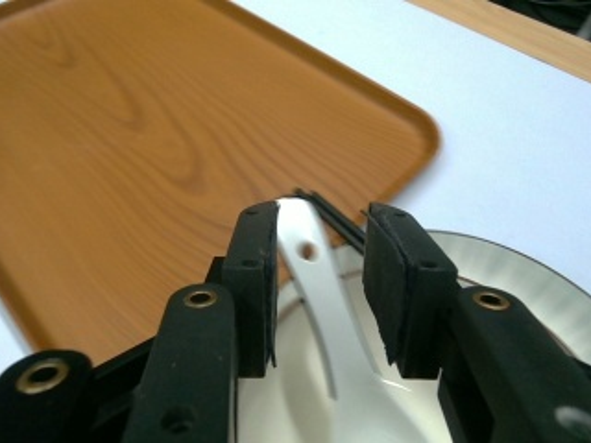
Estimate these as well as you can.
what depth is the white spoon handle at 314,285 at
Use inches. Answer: 5.2 inches
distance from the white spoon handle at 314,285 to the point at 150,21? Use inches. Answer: 12.6 inches
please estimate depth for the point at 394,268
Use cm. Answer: 8.4 centimeters
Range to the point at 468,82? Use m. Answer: 0.313 meters
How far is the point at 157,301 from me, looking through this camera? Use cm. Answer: 20.7 centimeters
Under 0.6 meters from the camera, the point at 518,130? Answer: yes
